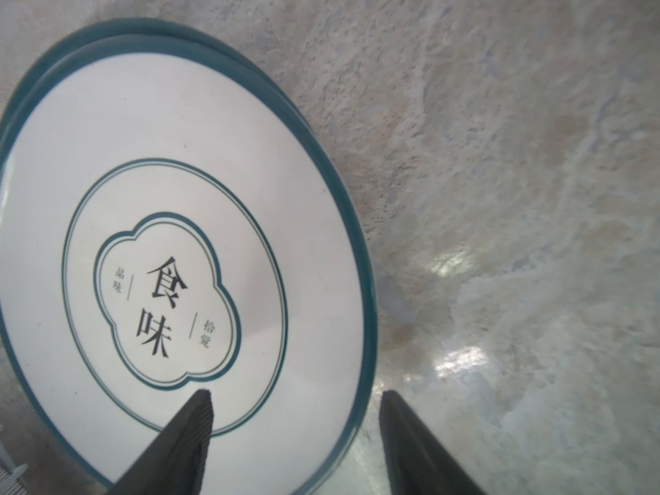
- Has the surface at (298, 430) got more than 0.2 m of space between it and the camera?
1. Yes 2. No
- 2
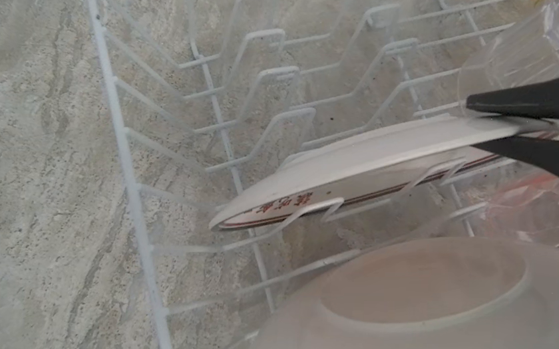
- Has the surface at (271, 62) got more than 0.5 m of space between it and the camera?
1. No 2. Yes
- 1
